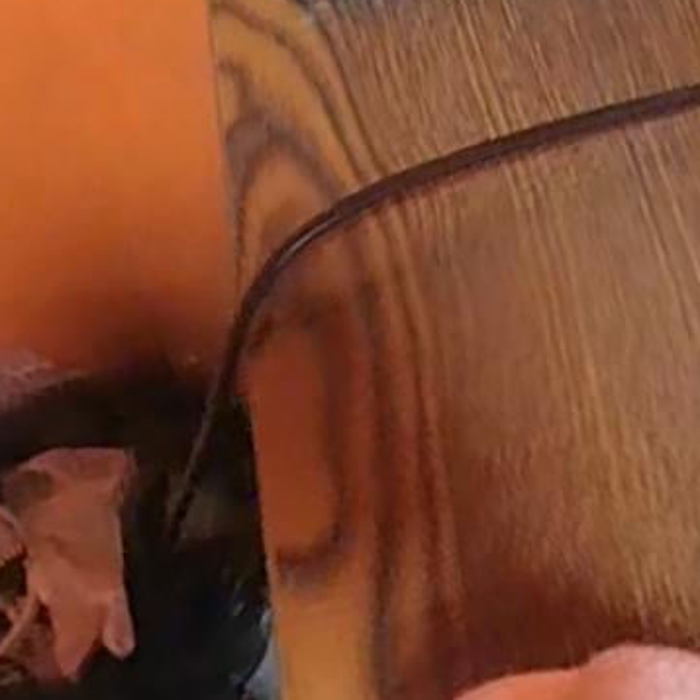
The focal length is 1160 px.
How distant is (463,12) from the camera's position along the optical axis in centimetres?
33.0

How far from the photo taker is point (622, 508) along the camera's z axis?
267 mm

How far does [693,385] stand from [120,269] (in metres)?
0.76

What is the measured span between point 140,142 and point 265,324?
0.62 m

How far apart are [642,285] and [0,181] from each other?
0.70 meters

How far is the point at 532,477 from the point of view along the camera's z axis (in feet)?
0.87

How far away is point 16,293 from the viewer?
1015 millimetres

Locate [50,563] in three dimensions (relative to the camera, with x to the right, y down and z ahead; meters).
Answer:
(-0.186, 0.132, 0.726)

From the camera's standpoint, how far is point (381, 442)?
0.26m

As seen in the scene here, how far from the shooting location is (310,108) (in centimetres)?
31.7

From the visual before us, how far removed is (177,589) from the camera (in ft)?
2.19

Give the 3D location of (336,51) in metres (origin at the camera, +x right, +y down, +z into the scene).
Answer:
(-0.004, -0.083, 0.320)

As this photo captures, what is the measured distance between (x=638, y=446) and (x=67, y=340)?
0.86m

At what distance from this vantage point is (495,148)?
294mm

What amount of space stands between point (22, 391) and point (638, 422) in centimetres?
64.9

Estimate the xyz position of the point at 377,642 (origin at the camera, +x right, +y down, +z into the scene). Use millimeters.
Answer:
(6, 63, 252)

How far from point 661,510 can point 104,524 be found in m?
0.49

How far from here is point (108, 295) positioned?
101.5 cm
